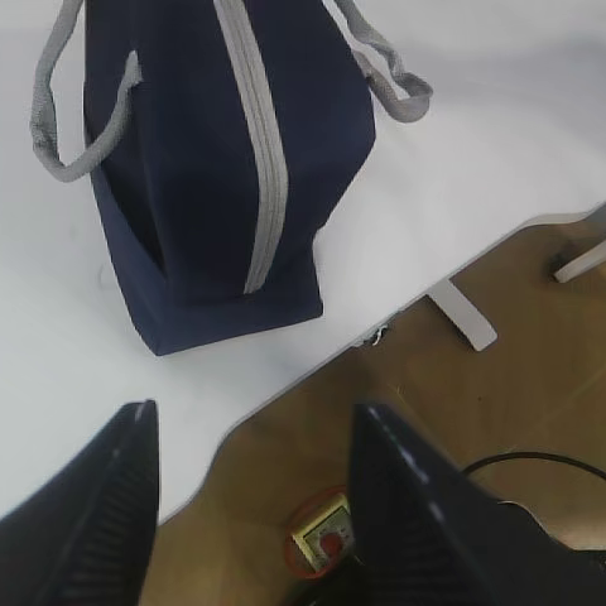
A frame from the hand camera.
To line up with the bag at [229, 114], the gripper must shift left.
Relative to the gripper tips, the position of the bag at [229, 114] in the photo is higher.
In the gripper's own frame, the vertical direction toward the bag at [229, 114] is up.
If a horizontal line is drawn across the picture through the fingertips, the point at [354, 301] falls above it.
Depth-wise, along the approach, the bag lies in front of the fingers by 194 millimeters.
